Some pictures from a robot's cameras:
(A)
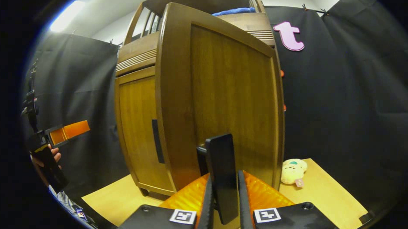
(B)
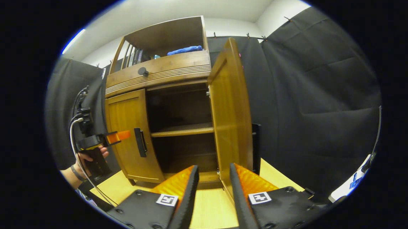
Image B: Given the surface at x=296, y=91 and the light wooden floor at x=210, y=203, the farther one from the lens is the surface at x=296, y=91.
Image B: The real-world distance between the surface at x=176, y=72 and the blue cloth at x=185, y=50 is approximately 15.0 cm.
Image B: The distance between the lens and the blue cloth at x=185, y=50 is 46.1 cm.
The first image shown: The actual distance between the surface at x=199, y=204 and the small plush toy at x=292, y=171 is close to 65.7 cm.
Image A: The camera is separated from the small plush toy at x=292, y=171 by 51.9 cm.
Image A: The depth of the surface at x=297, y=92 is 72.2 cm.
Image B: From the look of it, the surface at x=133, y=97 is 43.9 cm from the camera.
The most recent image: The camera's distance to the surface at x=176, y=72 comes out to 43.6 cm.
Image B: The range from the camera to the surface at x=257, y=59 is 94.3 cm.
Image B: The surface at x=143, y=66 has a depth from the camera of 44.2 cm.
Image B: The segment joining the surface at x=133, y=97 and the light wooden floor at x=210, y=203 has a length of 65.7 cm.
